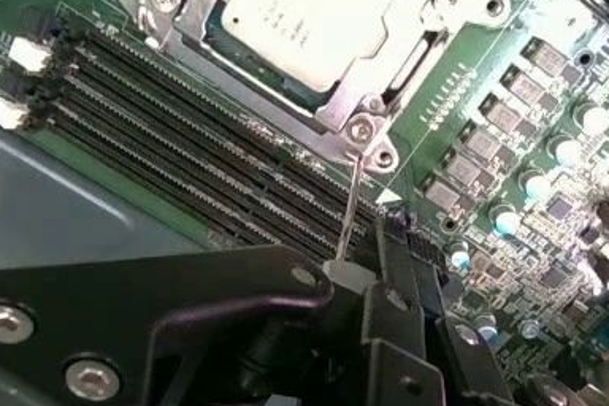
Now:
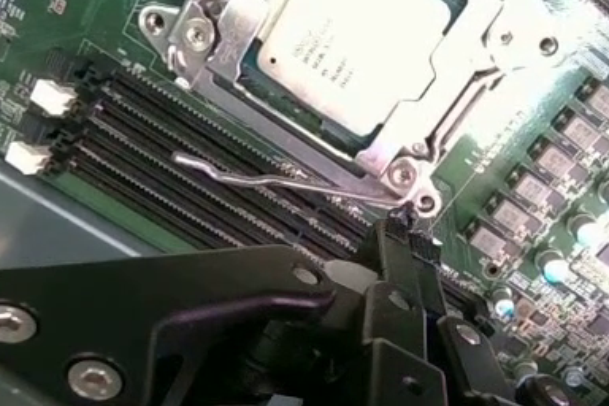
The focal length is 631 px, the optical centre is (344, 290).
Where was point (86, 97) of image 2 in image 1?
[61, 54]
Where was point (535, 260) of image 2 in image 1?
[489, 215]
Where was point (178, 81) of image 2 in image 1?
[148, 41]
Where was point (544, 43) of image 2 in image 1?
[491, 4]
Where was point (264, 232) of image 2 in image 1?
[232, 187]
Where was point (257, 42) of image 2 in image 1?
[221, 2]
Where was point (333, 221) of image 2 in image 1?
[298, 176]
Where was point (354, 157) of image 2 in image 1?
[314, 114]
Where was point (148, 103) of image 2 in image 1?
[121, 63]
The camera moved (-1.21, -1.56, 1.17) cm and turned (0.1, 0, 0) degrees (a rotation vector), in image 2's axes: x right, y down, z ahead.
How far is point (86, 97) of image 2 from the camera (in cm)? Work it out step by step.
Match in image 1: (61, 54)
Lens distortion: small
Corrected for the turn = (61, 54) rotated by (-0.1, 0, 0) degrees = (61, 55)
Parallax in y = 55 - 97 = -42 px
Pixels from centre = 55 - 290 = -235 px
Depth = (focal length * move down - pixels from centre * move ahead) / parallax = (631 * (-1.56) - (-235) * 1.17) / (-42) = (-984.36 - (-274.95)) / (-42) = -709.41 / (-42) = 16.9 cm
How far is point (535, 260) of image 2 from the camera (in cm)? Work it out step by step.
Match in image 1: (489, 215)
Lens distortion: small
Corrected for the turn = (489, 215) rotated by (-0.1, 0, 0) degrees = (489, 216)
Parallax in x = 489 - 535 = -46 px
Pixels from centre = 489 - 344 = 145 px
Depth = (focal length * move right - pixels from centre * move ahead) / parallax = (631 * (-1.21) - 145 * 1.17) / (-46) = (-763.51 - 169.65) / (-46) = -933.16 / (-46) = 20.3 cm
